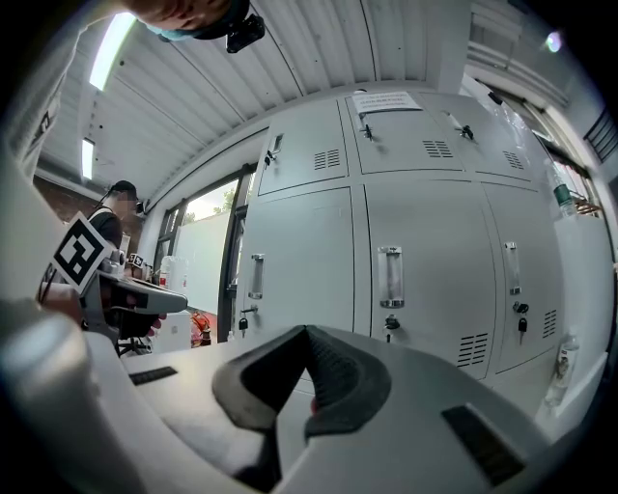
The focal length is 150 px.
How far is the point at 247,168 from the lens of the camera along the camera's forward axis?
62.44 inches

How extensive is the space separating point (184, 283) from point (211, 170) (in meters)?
1.494

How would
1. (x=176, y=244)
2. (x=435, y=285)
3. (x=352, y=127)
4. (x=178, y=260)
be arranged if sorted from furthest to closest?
1. (x=176, y=244)
2. (x=178, y=260)
3. (x=352, y=127)
4. (x=435, y=285)

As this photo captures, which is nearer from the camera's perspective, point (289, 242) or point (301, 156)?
point (289, 242)

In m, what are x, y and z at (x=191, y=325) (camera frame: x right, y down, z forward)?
(-1.260, 0.798, 1.213)

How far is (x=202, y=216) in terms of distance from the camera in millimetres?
1830

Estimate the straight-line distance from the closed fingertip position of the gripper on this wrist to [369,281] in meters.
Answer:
0.179

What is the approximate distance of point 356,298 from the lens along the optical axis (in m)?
0.246

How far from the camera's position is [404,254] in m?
0.233

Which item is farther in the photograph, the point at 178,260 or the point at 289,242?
the point at 178,260

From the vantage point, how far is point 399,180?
0.861 ft

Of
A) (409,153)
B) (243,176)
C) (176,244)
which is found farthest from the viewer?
(176,244)

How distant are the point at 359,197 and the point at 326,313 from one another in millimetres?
241

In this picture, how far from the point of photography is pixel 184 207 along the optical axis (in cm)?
212.8

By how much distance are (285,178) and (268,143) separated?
22.5 centimetres

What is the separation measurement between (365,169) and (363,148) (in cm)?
7.5

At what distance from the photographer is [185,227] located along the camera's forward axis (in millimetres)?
1960

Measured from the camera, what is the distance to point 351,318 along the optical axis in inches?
9.44

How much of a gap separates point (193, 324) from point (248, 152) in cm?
201.2

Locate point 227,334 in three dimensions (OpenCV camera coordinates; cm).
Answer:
(-80.7, 82.0, 121.7)

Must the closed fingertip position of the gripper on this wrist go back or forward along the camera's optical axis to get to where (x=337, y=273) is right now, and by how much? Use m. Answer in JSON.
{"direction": "forward", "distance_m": 0.161}

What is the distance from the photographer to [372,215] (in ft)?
0.880

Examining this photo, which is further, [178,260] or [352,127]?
[178,260]

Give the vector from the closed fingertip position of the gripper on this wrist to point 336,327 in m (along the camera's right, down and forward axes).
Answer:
(0.057, 0.085, 0.138)

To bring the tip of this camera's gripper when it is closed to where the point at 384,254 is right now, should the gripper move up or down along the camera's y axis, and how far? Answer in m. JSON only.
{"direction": "up", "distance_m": 0.048}

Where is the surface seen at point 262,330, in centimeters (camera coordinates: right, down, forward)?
(-10.5, 17.7, 29.4)

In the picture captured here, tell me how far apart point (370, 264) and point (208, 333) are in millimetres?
1701
